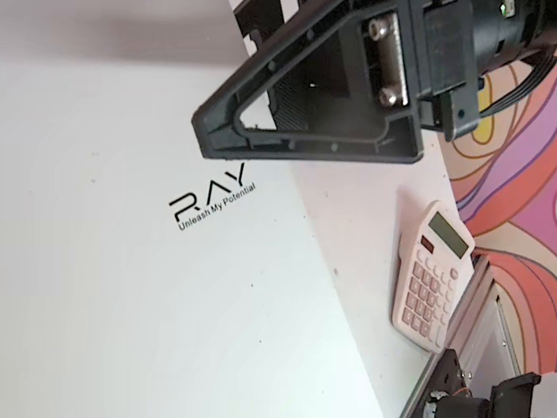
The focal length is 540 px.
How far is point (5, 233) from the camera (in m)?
0.283
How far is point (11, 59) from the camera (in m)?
0.292
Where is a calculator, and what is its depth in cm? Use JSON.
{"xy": [432, 284], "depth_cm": 62.4}
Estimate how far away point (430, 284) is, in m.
0.621
